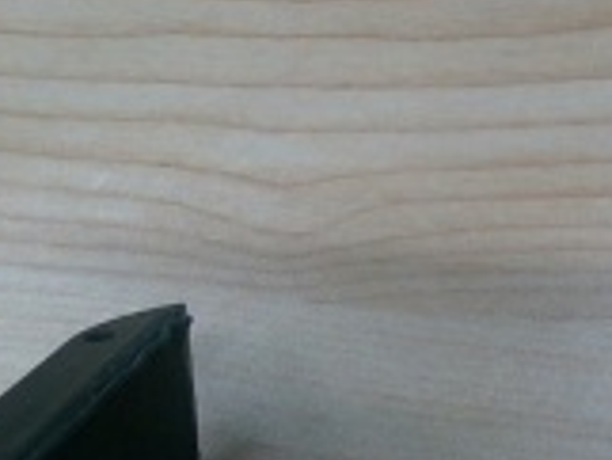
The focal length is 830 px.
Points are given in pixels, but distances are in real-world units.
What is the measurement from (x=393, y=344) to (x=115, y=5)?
0.080m

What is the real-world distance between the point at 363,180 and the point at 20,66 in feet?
0.201

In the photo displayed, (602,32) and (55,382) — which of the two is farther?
(602,32)

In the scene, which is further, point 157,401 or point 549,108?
point 549,108

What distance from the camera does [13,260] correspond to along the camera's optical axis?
0.410ft

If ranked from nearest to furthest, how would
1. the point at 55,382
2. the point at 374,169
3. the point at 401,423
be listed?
the point at 55,382
the point at 401,423
the point at 374,169

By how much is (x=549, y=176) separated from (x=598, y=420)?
0.038 m

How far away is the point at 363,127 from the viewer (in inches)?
5.10

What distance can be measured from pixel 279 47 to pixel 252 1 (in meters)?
0.012

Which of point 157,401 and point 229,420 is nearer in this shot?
point 157,401

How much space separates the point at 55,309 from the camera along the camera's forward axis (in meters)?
0.119

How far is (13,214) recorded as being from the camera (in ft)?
0.425

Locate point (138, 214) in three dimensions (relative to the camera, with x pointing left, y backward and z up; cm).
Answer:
(2.3, -12.6, 0.2)

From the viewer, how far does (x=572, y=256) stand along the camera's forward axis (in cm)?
11.2

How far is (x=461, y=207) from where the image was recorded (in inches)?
4.68

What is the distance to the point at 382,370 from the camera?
10.7 cm

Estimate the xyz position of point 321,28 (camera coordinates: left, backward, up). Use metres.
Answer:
(-0.003, -0.143, 0.033)

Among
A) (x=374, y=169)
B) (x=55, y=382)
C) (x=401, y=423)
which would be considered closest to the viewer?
(x=55, y=382)

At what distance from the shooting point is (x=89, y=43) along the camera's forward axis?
14.7 centimetres

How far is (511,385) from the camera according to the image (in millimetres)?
102

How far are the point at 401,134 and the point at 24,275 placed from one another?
2.27 inches

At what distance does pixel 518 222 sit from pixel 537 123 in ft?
0.062

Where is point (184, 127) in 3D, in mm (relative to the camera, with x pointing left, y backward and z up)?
(18, -134, 15)
